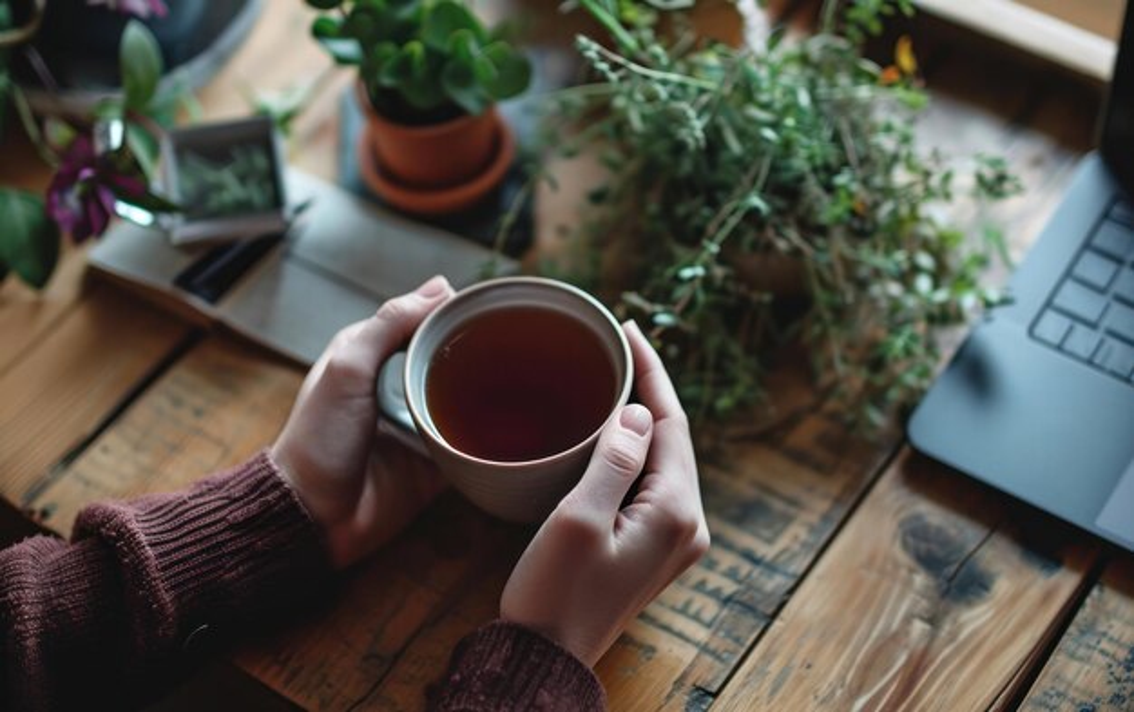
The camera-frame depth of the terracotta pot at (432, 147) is 86.8 centimetres.
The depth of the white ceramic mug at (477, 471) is 69.9 centimetres.
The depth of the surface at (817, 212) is 80.4 centimetres.
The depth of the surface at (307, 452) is 76.5 centimetres.
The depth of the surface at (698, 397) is 82.0 centimetres.
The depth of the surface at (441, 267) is 87.1 centimetres.
